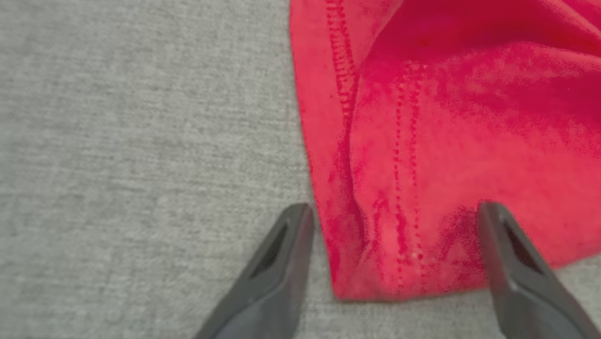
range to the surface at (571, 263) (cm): 10.2
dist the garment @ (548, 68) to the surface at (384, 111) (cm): 4.9
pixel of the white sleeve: White sleeve not visible.
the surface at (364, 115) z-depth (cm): 11.6
